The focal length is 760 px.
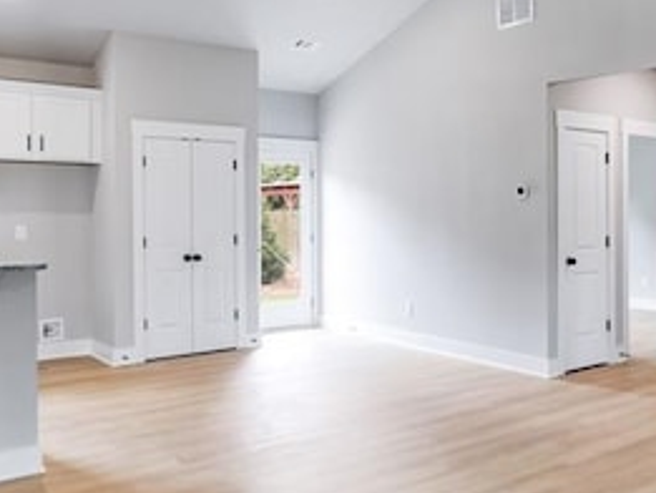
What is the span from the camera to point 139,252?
676 cm

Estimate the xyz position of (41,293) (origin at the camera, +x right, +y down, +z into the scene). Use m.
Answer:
(-2.52, 0.39, 6.98)

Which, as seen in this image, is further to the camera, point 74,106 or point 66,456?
point 74,106

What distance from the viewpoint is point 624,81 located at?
6.45 meters

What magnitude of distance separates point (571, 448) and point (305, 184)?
4.99 m

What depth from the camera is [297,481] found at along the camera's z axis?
12.7ft

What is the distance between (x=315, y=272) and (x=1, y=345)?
489cm

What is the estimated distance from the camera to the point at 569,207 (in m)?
6.02

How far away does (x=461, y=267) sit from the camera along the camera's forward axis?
669 centimetres

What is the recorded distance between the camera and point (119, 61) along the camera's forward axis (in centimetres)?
670

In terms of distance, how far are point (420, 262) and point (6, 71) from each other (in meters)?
4.07

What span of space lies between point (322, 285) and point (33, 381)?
4775mm

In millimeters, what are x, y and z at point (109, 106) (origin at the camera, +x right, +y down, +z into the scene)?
(-1892, -1232, 6740)

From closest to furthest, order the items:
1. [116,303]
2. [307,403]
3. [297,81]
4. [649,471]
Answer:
1. [649,471]
2. [307,403]
3. [116,303]
4. [297,81]

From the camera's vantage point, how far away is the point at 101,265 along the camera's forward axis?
6.98 metres

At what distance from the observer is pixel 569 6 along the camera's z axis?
556 centimetres

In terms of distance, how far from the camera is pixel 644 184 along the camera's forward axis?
968 cm

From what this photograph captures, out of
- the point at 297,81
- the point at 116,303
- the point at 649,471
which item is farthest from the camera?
the point at 297,81

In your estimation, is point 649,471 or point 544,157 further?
point 544,157

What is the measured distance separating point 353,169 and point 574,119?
2.62 meters

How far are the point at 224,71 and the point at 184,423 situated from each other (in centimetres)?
357

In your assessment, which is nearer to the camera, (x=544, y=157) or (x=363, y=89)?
(x=544, y=157)

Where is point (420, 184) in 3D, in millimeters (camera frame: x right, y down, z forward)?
(881, -586, 7060)
